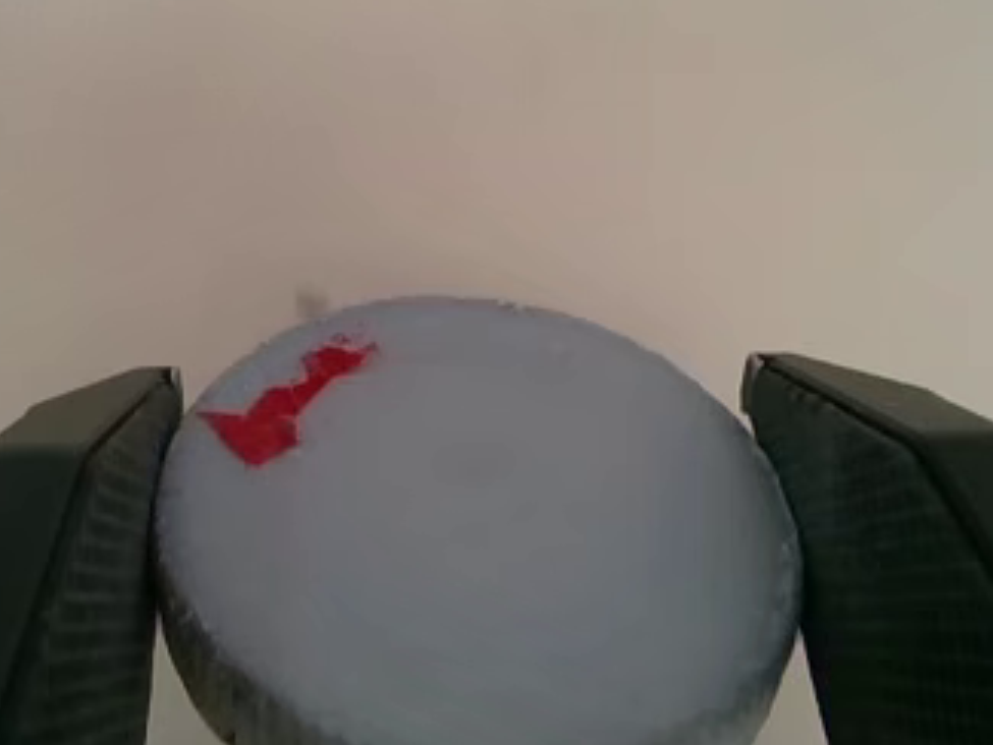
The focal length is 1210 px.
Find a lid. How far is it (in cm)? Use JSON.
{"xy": [475, 563], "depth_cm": 8.2}
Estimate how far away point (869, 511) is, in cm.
7.6
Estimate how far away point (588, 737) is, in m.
0.07
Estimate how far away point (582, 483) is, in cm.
8.8
